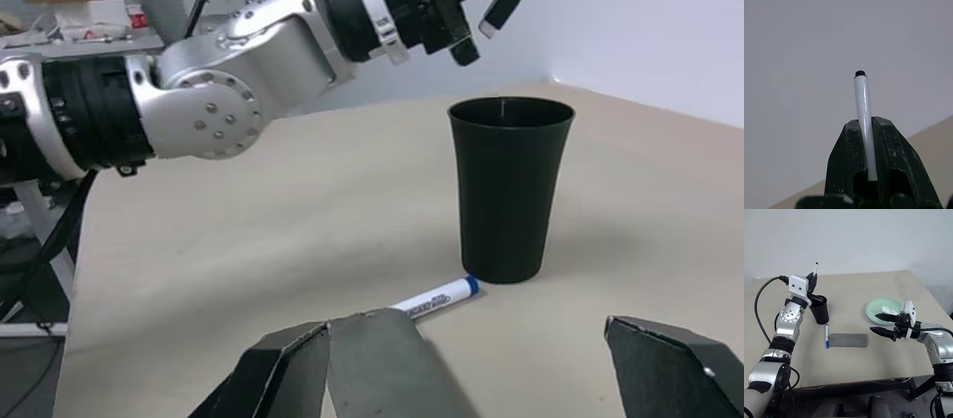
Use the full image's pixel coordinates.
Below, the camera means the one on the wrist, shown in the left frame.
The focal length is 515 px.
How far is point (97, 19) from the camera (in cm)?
145.4
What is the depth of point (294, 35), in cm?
25.6
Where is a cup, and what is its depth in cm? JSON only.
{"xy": [506, 182], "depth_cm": 30.5}
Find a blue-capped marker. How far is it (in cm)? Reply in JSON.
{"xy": [435, 299], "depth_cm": 32.0}
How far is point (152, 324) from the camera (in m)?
0.327
